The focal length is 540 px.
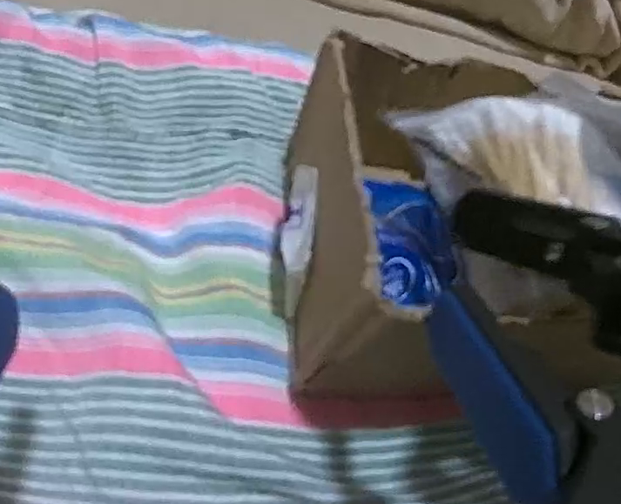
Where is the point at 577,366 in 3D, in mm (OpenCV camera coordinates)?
(100, 46, 179)

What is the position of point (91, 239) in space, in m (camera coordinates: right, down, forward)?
(-0.080, -0.003, 0.186)

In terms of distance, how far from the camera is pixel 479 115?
170 millimetres

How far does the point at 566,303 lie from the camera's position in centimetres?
14.8

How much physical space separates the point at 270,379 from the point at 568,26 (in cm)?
45.3

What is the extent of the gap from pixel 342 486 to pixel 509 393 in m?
0.091

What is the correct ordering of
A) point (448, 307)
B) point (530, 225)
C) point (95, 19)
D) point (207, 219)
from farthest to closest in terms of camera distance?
1. point (95, 19)
2. point (207, 219)
3. point (530, 225)
4. point (448, 307)

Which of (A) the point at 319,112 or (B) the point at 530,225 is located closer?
(B) the point at 530,225

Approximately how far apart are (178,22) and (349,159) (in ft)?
0.756

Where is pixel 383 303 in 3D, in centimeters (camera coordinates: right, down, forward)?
(1.8, 1.3, 13.0)

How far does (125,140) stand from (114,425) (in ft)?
0.448

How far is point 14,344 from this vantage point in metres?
0.106

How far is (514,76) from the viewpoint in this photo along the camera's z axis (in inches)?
8.56

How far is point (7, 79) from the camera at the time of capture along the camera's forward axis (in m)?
0.209

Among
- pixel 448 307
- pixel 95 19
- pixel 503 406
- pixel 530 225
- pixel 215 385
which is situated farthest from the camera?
pixel 95 19

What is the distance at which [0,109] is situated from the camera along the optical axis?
0.208 m

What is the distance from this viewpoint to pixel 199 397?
6.07 inches

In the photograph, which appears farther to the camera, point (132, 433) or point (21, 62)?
point (21, 62)

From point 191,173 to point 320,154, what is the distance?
2.76 inches

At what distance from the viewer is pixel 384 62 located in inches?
8.07

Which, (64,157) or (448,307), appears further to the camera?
(64,157)

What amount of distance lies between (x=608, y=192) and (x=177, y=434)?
15.7cm

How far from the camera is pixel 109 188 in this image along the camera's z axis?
21.9 cm
